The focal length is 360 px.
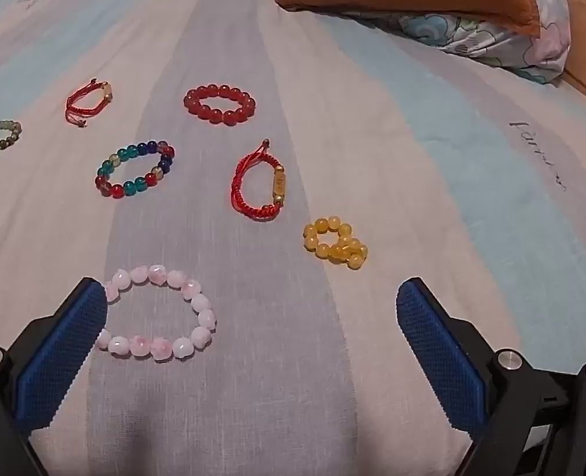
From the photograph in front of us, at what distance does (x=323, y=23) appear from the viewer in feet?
2.221

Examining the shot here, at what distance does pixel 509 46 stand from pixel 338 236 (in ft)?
2.353

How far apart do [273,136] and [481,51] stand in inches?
25.14

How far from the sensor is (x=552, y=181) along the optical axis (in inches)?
13.76

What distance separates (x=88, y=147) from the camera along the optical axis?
0.273 meters

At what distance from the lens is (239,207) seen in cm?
25.6

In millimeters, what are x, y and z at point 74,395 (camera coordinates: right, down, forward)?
(-110, 88, 151)

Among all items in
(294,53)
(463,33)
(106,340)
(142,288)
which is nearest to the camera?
(106,340)

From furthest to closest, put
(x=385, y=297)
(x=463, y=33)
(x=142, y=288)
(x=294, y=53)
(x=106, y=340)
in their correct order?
(x=463, y=33) > (x=294, y=53) > (x=385, y=297) > (x=142, y=288) > (x=106, y=340)

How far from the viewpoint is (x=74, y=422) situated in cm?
14.2

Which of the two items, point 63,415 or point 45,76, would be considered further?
point 45,76

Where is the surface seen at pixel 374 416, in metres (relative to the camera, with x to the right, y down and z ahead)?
(0.046, 0.099, 0.176)

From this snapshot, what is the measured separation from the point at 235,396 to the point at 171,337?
4.8cm

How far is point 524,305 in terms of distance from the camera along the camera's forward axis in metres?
0.235

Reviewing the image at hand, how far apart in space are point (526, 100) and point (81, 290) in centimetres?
70.6

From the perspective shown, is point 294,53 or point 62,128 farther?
point 294,53

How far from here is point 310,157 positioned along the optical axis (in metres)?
0.312

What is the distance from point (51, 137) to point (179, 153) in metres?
0.131

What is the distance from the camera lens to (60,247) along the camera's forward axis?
205mm

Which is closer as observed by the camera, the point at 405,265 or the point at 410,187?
the point at 405,265

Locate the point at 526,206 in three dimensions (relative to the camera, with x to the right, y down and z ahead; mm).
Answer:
(241, -23, 312)

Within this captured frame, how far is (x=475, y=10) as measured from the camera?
0.595 meters

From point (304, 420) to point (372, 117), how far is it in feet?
1.060
